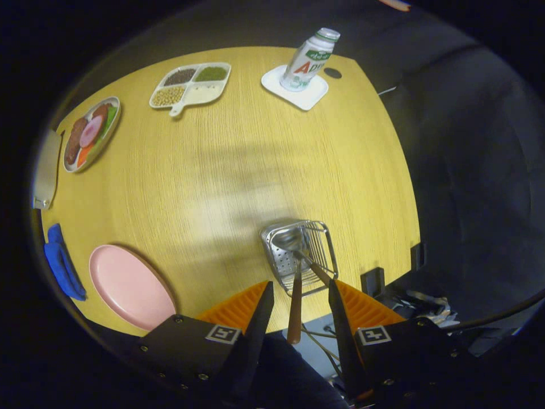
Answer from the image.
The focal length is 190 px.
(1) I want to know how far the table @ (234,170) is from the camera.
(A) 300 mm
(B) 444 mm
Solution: (A)
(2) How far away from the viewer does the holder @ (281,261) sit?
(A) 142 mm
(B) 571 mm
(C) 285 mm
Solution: (C)
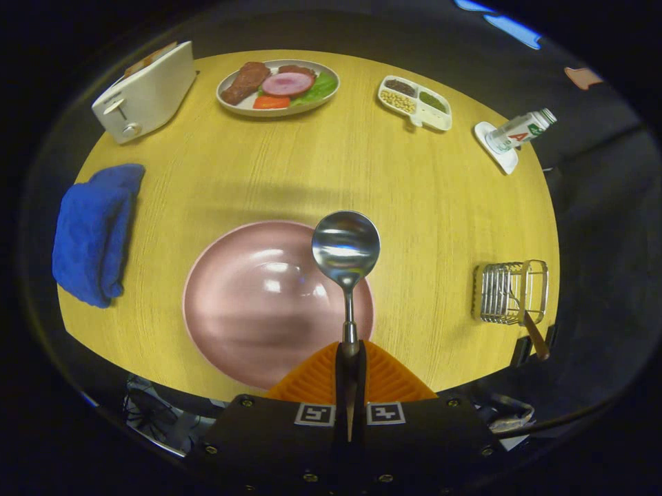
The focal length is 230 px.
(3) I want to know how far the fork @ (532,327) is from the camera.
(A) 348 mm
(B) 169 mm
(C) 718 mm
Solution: (B)
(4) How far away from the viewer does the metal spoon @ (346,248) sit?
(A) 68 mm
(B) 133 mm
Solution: (B)
